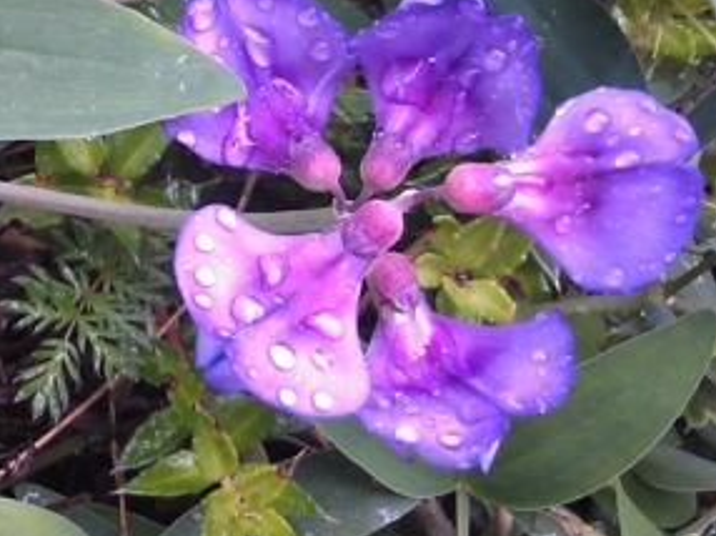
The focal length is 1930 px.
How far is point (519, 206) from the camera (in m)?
0.154
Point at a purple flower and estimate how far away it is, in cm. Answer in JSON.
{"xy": [597, 189], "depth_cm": 15.1}
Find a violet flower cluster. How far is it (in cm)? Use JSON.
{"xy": [421, 111], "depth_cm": 15.8}
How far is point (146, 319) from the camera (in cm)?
17.5
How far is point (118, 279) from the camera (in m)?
0.175
